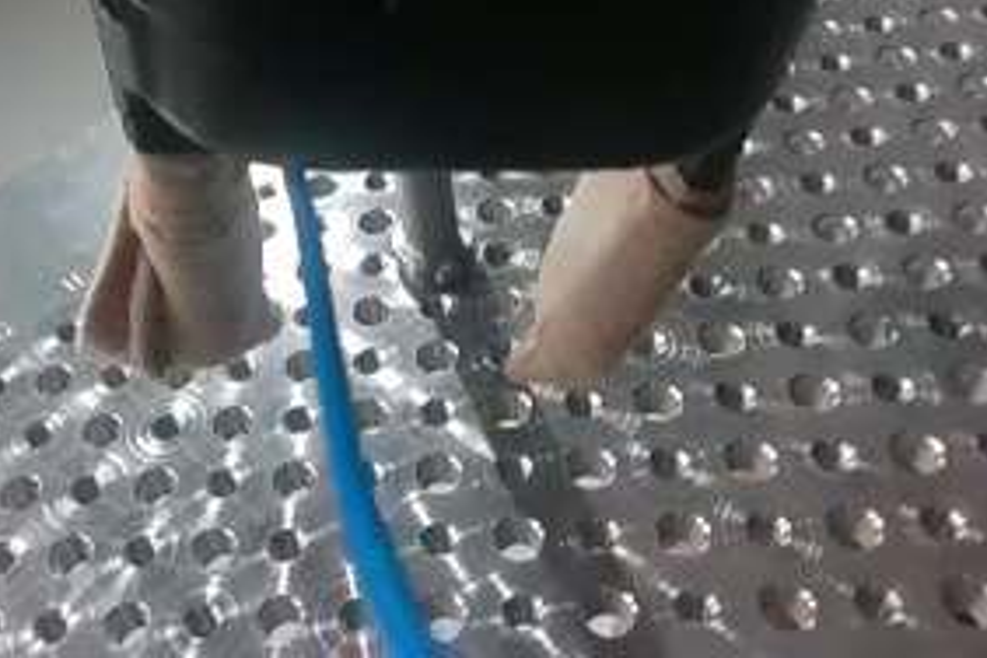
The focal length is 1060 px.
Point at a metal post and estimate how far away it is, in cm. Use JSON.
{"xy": [432, 250], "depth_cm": 23.2}
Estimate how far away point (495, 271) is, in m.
0.236
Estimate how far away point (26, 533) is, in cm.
21.0
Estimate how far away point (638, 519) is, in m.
0.190
